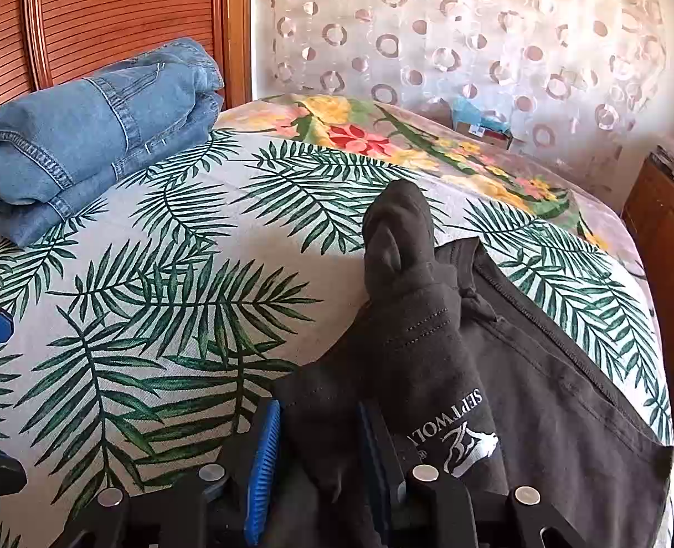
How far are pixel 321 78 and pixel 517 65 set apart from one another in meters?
1.123

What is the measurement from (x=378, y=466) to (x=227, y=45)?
4.590 ft

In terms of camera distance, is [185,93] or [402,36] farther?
[402,36]

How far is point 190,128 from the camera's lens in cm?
30.1

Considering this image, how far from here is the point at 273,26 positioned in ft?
5.691

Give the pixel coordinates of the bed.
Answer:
[187,299]

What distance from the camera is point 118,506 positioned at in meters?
0.054

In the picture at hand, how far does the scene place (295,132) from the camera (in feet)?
3.277

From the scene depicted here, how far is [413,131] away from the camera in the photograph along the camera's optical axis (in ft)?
3.855

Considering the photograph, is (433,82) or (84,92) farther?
(433,82)

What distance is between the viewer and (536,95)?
143.5cm

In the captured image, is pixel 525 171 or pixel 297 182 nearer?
pixel 297 182

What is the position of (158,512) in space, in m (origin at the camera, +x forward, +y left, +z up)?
(0.057, 0.040, -0.052)

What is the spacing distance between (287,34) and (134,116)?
2.024 meters

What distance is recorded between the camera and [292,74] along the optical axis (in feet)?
6.317

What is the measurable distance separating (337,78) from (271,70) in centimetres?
45.2

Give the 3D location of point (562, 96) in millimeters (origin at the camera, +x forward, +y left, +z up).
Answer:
(1354, -1159, 961)

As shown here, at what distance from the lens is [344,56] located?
1741 millimetres
